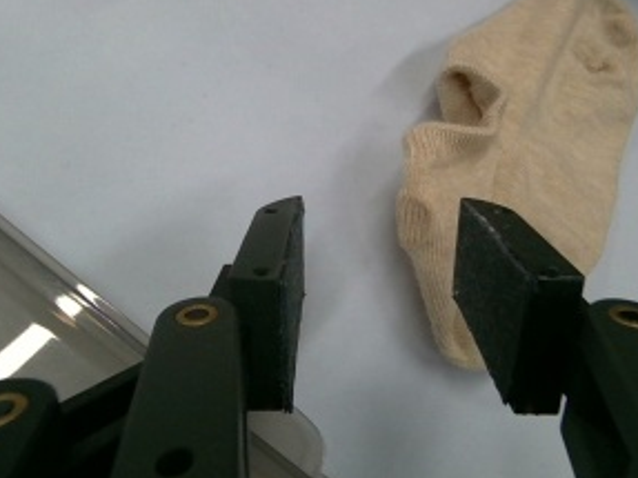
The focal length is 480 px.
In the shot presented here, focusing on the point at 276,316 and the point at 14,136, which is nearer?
the point at 276,316

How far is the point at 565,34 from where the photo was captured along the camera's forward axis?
181mm

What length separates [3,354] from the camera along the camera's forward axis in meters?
0.102

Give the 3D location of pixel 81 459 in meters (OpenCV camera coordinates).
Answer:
(-0.030, 0.028, 0.061)

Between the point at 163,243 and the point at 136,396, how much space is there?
0.228 feet

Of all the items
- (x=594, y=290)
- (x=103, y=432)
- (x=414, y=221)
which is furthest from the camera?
(x=594, y=290)

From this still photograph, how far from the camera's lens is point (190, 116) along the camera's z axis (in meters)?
0.136

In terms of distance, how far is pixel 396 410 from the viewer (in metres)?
0.123

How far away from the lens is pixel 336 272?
5.20 inches

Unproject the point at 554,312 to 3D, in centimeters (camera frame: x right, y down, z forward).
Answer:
(3.5, 1.1, 7.0)

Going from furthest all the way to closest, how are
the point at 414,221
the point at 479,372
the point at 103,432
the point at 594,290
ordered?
the point at 594,290 → the point at 479,372 → the point at 414,221 → the point at 103,432

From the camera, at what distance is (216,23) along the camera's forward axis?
5.89 inches

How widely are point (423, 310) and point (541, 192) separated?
0.192ft

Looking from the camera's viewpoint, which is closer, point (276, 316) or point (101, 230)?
point (276, 316)

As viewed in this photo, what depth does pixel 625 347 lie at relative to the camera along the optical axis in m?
0.062

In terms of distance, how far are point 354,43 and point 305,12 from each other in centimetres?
2.0

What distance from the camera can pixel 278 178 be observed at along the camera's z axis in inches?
5.38

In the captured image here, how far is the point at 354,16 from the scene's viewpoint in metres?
0.167

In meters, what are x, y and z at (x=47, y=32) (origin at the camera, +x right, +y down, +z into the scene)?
(-0.074, -0.057, 0.132)

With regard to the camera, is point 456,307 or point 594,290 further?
point 594,290

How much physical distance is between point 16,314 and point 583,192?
0.170 m

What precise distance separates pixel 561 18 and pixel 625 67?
0.110 ft

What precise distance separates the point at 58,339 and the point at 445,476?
3.84 inches
